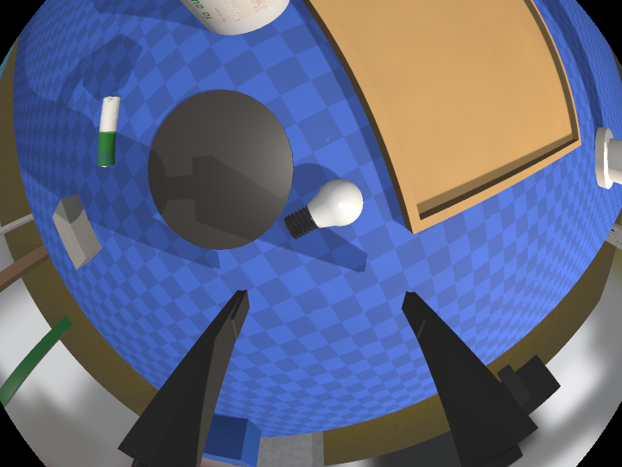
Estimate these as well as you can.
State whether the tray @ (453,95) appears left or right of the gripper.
Right
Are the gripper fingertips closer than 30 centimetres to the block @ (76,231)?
Yes
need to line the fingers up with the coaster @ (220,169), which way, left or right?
Left
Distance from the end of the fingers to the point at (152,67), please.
Approximately 19.1 centimetres
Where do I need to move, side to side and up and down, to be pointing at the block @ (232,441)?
11.5 centimetres left / 25.5 centimetres down
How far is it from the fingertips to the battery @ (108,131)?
Approximately 18.5 centimetres
